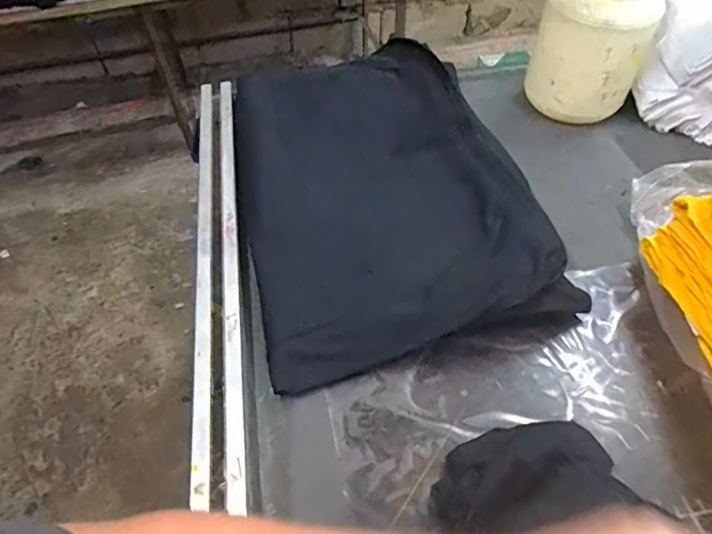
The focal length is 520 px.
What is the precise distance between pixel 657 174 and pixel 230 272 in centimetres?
57.2

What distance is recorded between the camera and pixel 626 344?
60.0 cm

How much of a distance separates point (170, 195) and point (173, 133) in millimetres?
312

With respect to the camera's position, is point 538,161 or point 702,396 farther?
point 538,161

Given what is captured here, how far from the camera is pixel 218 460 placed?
519 mm

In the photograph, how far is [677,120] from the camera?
80.9 centimetres

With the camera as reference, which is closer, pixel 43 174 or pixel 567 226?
pixel 567 226

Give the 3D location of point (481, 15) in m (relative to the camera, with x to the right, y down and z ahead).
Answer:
(0.564, -1.127, 2.327)

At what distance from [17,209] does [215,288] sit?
163.3 cm

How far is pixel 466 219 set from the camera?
630 mm

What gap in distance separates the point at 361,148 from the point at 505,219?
0.837ft

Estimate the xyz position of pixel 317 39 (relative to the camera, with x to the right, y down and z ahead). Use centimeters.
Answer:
(-16.7, -98.9, 226.3)

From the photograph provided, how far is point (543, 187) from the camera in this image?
0.777 meters

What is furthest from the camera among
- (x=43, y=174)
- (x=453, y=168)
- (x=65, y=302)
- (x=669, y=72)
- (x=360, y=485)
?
(x=43, y=174)

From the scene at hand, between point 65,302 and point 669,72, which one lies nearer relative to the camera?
point 669,72

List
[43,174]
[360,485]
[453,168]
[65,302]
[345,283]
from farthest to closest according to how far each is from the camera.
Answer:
[43,174], [65,302], [453,168], [345,283], [360,485]

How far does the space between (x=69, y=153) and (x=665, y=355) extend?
2.050 m

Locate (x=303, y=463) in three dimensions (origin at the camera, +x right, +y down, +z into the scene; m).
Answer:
(-0.058, 0.217, 0.574)

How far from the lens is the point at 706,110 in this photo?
0.786m

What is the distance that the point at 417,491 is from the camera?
49.8cm

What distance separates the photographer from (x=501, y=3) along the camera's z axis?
231.3cm

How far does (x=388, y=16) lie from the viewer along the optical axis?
225.1cm

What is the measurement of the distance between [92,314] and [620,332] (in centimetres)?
152.1
